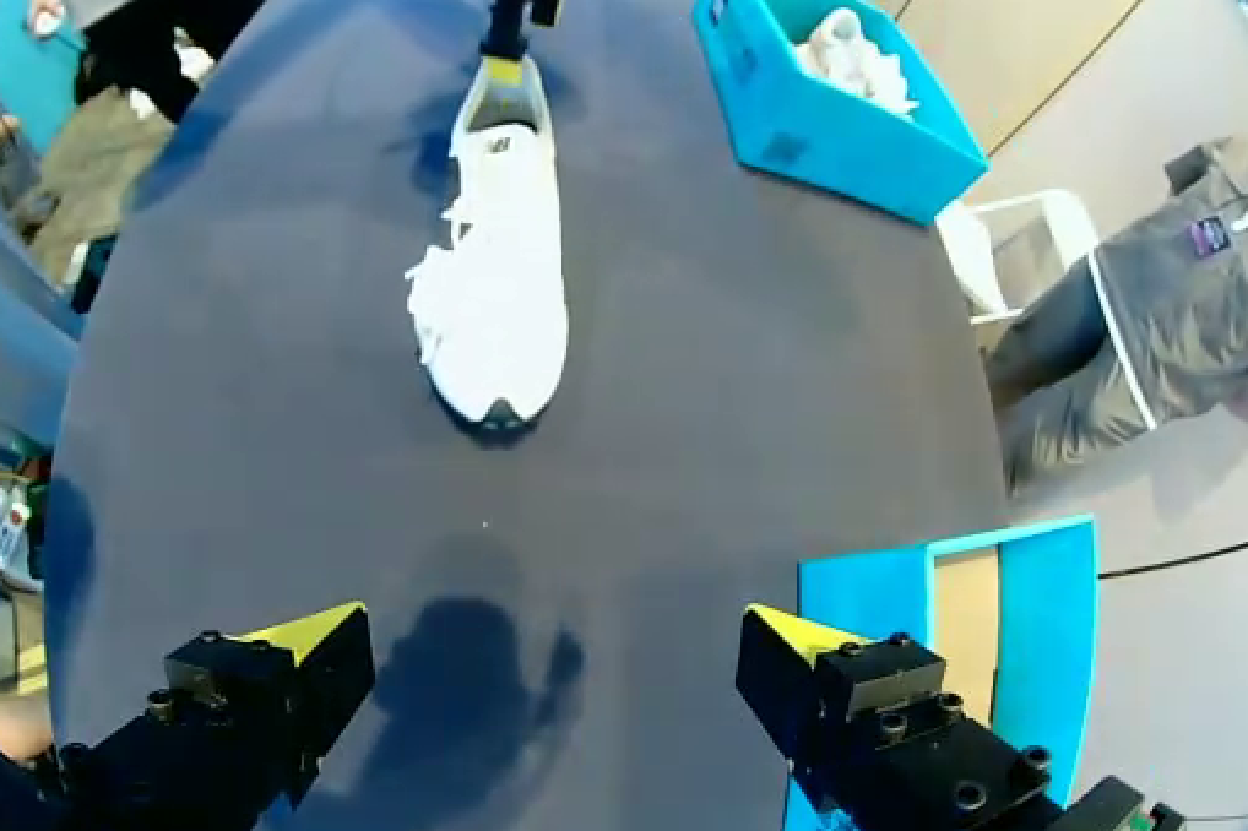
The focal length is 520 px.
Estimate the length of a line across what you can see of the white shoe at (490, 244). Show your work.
Real span ≈ 9.0 cm
Edges: (430, 249), (560, 239)
Span in the image = √((560 − 430)² + (249 − 239)²) = 130 px
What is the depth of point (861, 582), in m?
0.29
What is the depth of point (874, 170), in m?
0.45
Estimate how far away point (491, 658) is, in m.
0.32
